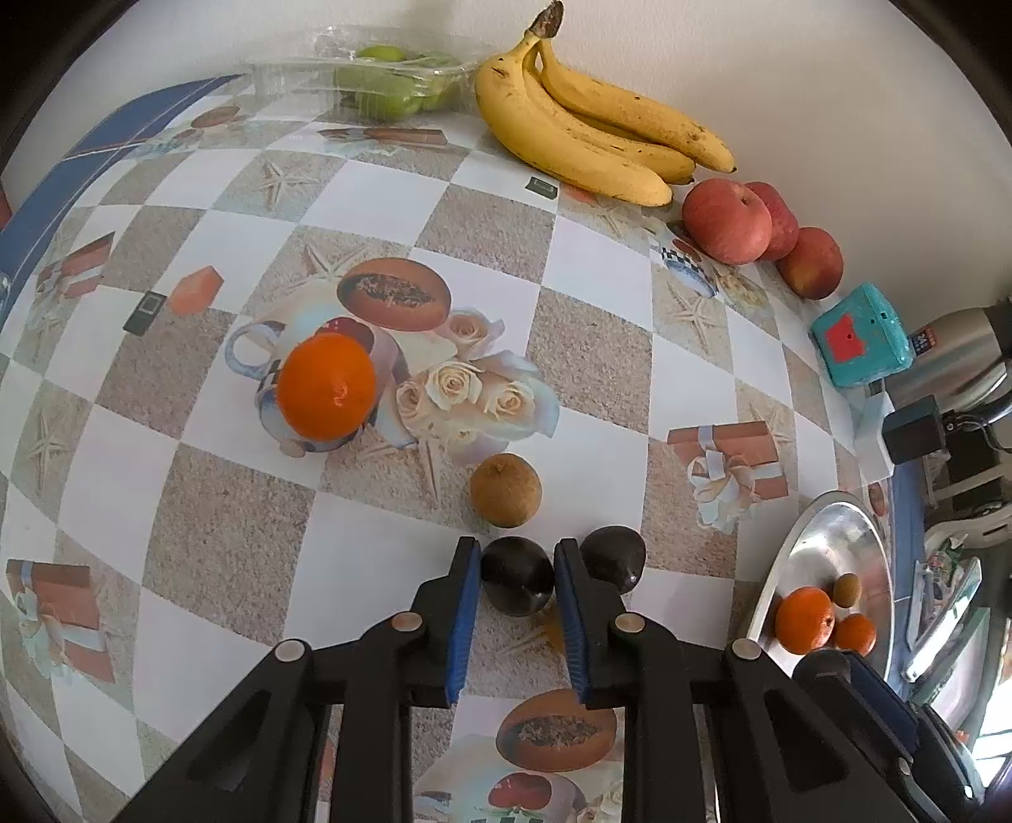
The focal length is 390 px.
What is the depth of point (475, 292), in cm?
17.2
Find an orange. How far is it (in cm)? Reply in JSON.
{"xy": [327, 387], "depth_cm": 11.1}
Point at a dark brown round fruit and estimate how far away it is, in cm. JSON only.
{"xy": [516, 583], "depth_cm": 11.7}
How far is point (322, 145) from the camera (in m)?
0.173
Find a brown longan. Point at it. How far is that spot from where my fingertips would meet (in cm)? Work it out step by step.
Where the fingertips would meet: at (511, 547), depth ≈ 13.1 cm
Brown longan: at (506, 491), depth ≈ 13.0 cm
Forward = object depth − fingertip depth = 13.0 − 13.1 = -0.1 cm
Right of the fingertips ≈ -0.2 cm
Down from the fingertips ≈ -2.0 cm
Distance = √(forward² + right² + down²) = √((-0.1)² + (-0.2)² + (-2.0)²) = 2.0 cm
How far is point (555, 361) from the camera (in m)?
0.174
